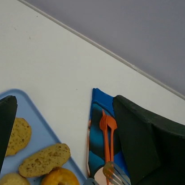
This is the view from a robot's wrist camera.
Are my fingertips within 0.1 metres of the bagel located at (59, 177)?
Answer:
no
